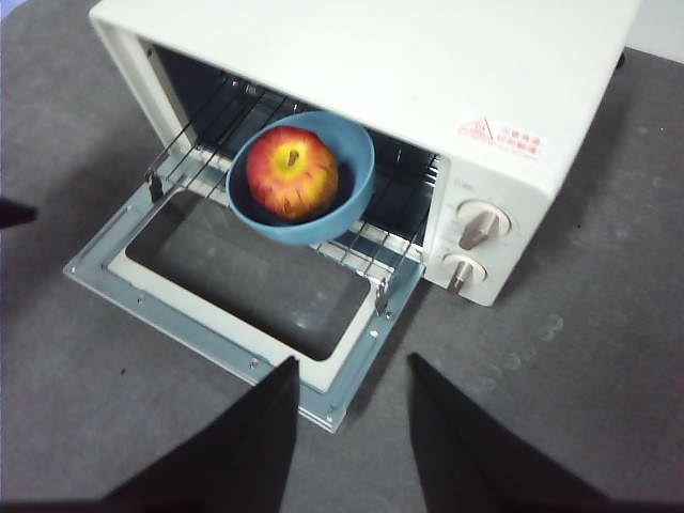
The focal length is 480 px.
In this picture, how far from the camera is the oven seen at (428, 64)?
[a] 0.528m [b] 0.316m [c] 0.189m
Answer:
[b] 0.316m
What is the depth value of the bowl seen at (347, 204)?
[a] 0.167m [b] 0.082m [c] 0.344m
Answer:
[c] 0.344m
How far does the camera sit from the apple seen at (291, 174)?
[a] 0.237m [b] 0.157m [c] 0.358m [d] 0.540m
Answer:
[c] 0.358m
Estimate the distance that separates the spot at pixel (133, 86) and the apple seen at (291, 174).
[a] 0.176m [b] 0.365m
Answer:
[a] 0.176m
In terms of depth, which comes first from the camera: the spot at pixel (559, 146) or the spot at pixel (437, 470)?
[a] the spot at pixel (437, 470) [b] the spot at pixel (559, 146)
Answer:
[a] the spot at pixel (437, 470)
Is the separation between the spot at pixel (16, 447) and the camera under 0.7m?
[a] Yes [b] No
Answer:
[a] Yes
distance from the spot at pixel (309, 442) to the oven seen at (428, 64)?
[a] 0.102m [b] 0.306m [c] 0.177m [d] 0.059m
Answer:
[b] 0.306m
